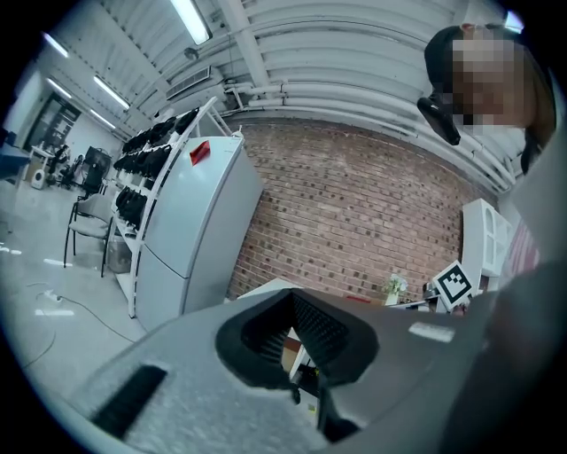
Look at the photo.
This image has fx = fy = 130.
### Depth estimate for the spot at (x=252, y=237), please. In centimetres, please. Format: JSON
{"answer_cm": 119}

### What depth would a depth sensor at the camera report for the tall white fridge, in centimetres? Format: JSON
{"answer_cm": 61}

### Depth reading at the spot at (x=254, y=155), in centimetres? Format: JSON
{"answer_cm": 140}

